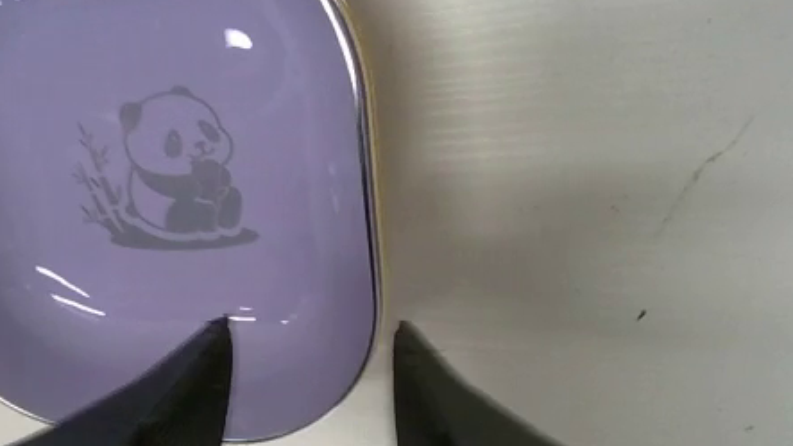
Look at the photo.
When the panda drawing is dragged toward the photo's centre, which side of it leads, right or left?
Right
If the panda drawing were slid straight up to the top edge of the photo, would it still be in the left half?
Yes
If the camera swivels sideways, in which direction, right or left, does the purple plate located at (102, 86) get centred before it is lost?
Left
